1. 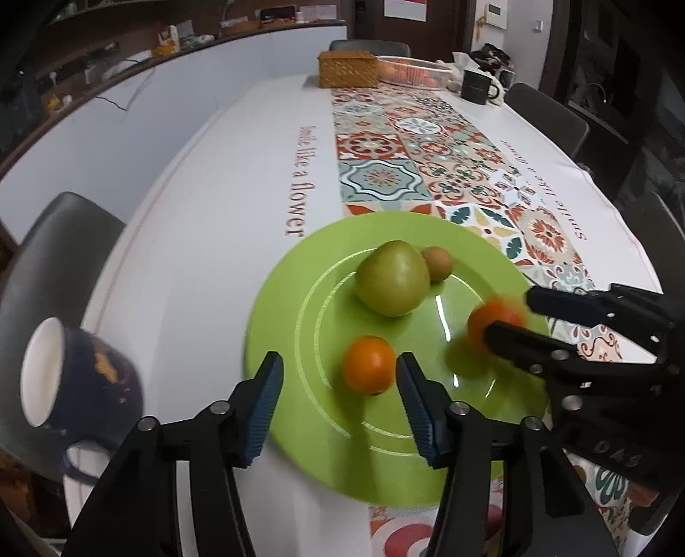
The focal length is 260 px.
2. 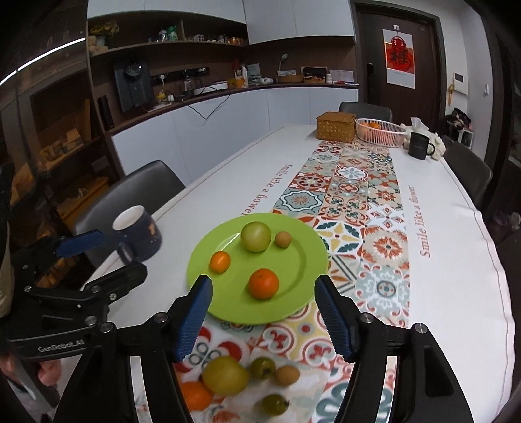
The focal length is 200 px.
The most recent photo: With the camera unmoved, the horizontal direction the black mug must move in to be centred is right.
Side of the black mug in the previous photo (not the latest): right.
